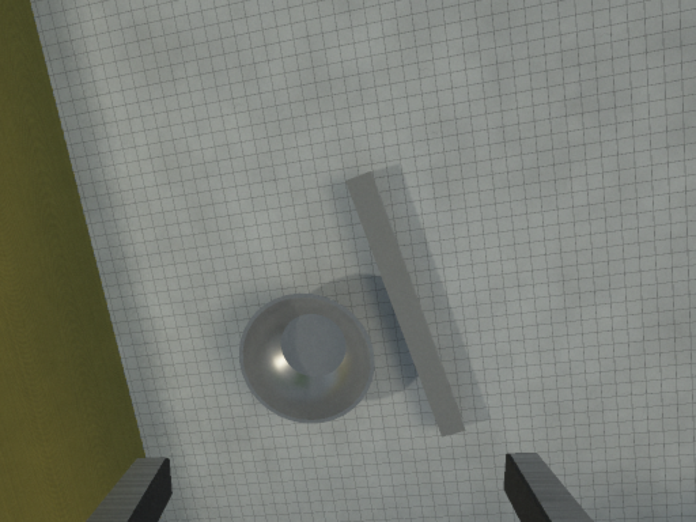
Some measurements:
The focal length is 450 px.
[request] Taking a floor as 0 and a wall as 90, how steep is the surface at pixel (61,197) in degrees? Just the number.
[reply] 90
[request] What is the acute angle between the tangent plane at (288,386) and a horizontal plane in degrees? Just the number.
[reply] 48
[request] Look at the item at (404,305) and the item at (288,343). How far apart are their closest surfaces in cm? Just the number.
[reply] 2.5
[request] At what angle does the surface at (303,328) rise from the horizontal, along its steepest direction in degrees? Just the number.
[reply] 0
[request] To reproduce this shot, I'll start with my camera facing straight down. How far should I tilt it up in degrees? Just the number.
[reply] 13
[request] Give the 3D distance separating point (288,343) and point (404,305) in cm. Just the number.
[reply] 9.8
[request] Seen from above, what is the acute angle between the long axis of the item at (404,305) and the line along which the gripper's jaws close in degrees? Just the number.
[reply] 69
